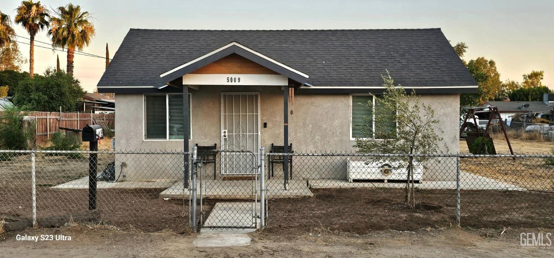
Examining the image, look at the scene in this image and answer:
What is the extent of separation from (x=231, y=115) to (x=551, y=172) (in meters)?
9.86

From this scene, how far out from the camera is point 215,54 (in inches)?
376

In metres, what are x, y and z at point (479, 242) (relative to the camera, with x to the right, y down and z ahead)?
(2.75, 1.54, 5.85)

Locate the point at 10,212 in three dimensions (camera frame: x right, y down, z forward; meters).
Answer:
(-4.67, 1.46, 7.54)

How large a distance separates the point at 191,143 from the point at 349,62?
16.7 feet

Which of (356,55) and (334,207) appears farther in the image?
(356,55)

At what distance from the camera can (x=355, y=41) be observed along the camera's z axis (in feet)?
44.8

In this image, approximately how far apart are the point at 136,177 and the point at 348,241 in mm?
7321

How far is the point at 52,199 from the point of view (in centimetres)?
877

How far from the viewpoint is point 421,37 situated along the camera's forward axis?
13719mm

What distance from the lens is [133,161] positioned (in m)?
11.5

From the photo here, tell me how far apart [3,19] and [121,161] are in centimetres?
2964

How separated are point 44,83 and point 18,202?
23.5m

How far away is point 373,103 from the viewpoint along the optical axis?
1119 centimetres

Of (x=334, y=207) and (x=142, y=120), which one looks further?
(x=142, y=120)

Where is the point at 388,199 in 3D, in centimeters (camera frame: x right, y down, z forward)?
(230, 146, 886)

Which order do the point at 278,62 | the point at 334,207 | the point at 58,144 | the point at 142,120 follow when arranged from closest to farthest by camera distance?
the point at 334,207 → the point at 278,62 → the point at 142,120 → the point at 58,144

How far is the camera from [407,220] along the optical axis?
7082 millimetres

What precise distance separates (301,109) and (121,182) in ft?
16.8

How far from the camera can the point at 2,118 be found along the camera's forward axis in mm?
17938

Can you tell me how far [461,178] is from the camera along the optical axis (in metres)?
11.7

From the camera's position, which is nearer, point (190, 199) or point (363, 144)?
point (190, 199)

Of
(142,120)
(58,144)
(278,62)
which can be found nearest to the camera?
(278,62)
